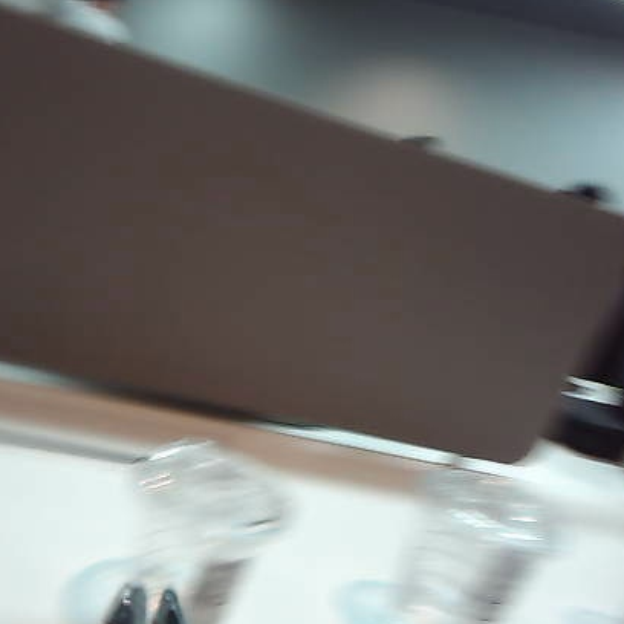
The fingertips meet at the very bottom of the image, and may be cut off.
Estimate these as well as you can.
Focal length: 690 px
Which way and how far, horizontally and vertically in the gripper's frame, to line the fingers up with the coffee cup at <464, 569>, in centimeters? Right 16.2 cm, down 26.3 cm.
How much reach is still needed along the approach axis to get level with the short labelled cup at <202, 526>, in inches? ~8.8 in.
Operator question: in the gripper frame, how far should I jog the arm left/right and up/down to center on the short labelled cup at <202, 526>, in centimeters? Left 0.2 cm, down 20.0 cm.
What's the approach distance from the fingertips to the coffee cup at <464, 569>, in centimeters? ~25.3 cm.
